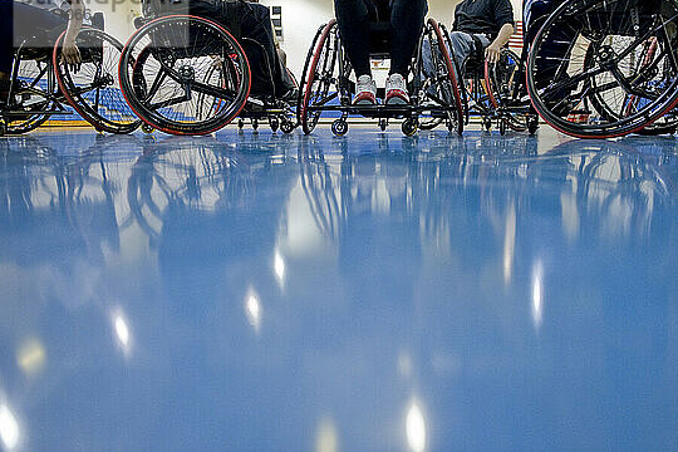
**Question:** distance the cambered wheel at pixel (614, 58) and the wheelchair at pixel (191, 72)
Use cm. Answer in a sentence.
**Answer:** In the real scene, the cambered wheel at pixel (614, 58) and the wheelchair at pixel (191, 72) are separated by 177.2 cm, point to point.

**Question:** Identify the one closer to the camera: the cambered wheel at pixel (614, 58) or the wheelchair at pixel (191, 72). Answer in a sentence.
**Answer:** Measured from the camera, the closer of the cambered wheel at pixel (614, 58) and the wheelchair at pixel (191, 72) is the cambered wheel.

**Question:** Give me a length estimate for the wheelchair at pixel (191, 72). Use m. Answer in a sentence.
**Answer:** Based on the photo, the length of the wheelchair at pixel (191, 72) is estimated at 0.815 m.

